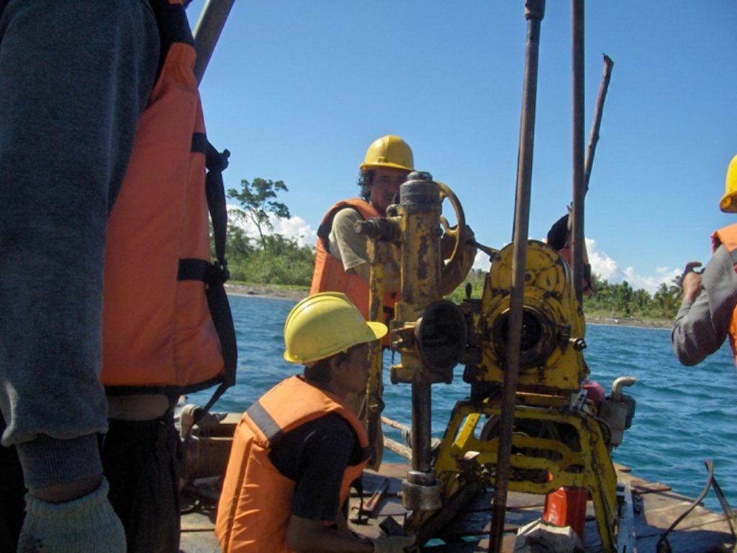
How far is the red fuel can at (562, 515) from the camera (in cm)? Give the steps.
Edges: (580, 488), (580, 539)
Physical size ≈ 24.6 cm
Size in the image = 539 − 488 = 51 px
Focal length ≈ 700 px
Distance from the camera = focal length × physical size / size in the image = 700 × 24.6 / 51 = 337.6 cm
